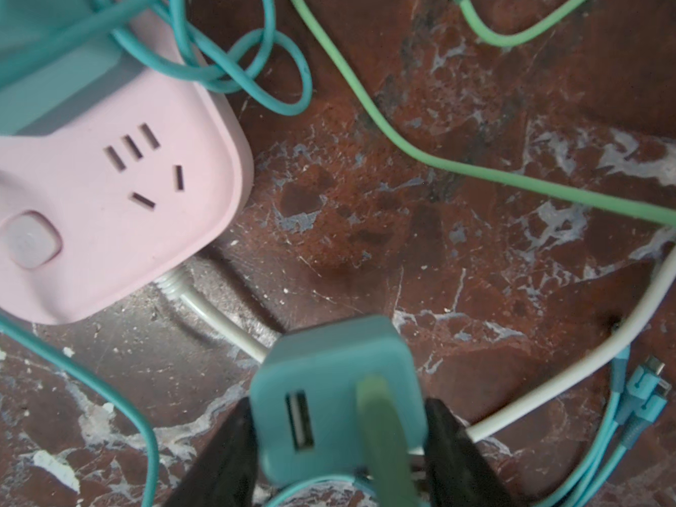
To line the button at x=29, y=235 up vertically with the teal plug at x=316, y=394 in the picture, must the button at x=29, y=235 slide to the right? yes
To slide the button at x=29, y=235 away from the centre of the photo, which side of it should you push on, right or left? right
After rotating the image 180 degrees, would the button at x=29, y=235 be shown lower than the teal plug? yes
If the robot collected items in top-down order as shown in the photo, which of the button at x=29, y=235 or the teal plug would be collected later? the teal plug
